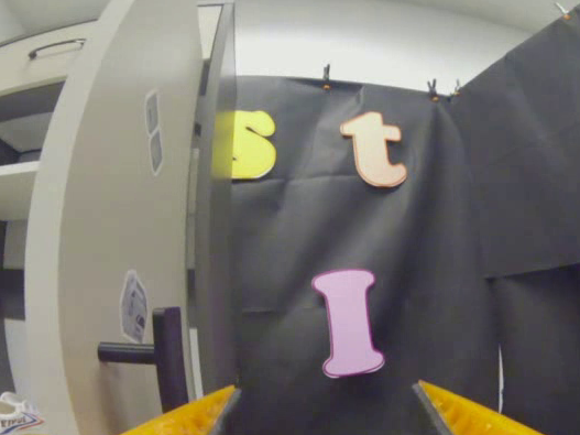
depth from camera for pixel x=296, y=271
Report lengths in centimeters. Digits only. 88.4
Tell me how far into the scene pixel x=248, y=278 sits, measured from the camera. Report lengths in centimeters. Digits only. 87.1
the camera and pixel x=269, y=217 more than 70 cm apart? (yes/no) Yes.
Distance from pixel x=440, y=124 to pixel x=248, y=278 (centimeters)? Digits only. 84.1
